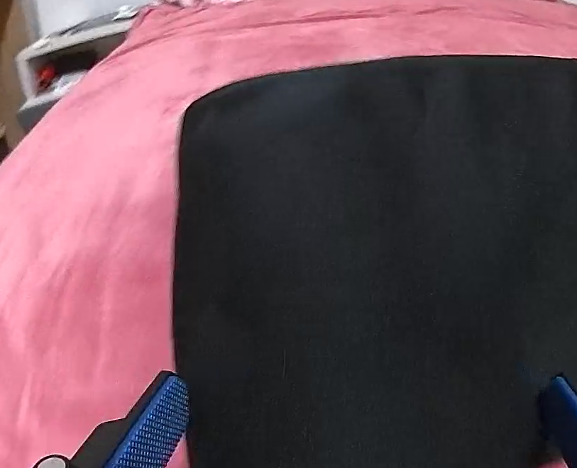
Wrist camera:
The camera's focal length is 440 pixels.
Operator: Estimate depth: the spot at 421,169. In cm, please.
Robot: 16.1 cm
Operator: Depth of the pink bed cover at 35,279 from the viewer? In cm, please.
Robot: 23.7 cm
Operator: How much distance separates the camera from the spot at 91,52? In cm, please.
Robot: 144.5 cm
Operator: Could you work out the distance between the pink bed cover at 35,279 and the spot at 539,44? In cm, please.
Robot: 76.4 cm
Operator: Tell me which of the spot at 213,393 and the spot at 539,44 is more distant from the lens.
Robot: the spot at 539,44
